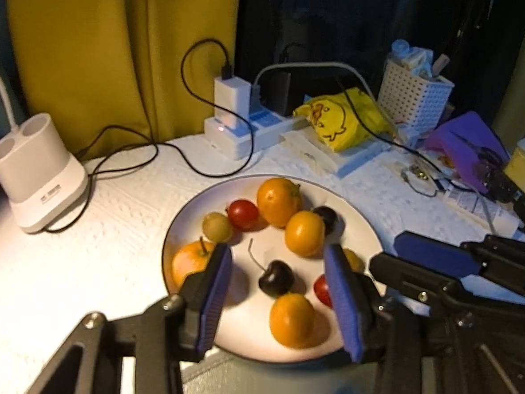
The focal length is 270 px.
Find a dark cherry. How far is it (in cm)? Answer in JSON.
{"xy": [275, 277], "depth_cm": 18.4}
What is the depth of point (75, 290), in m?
0.168
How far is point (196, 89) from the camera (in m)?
0.312
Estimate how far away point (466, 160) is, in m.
0.345
